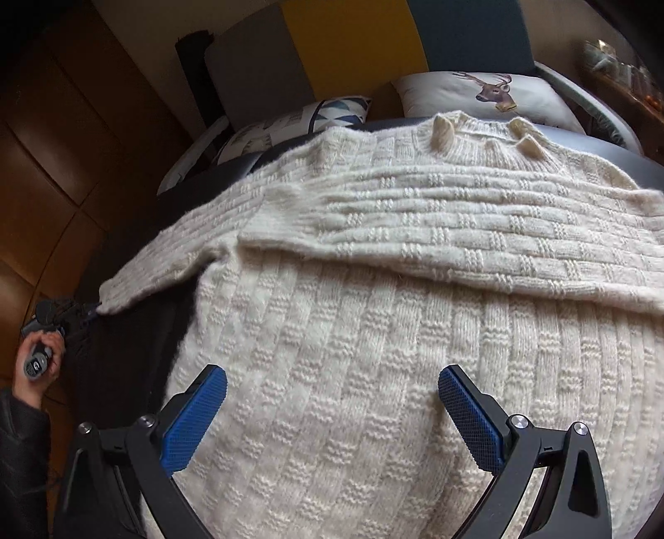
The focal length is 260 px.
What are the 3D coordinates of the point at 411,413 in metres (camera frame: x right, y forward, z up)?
(0.038, 0.106, -0.059)

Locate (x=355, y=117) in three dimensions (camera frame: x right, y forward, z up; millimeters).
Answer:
(69, 562, 449)

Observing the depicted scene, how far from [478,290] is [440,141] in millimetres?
159

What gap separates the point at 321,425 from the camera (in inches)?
4.59

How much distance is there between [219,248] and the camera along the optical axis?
0.20 meters

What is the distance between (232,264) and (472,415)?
7.11 inches

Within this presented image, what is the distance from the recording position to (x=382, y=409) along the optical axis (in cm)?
11.2

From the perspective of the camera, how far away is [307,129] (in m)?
0.55

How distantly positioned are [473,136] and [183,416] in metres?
0.29

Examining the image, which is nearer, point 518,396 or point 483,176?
point 518,396

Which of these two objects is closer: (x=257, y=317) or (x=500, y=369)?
(x=500, y=369)

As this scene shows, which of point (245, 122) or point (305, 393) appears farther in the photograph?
point (245, 122)

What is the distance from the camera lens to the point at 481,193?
0.15 metres

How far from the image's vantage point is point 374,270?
0.495ft

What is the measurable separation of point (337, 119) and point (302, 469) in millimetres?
676

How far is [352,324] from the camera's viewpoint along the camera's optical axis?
13.9 cm

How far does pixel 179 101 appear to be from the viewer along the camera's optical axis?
2.878 feet

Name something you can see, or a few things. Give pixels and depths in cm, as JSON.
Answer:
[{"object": "cream knitted sweater", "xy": [374, 340], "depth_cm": 13.0}]
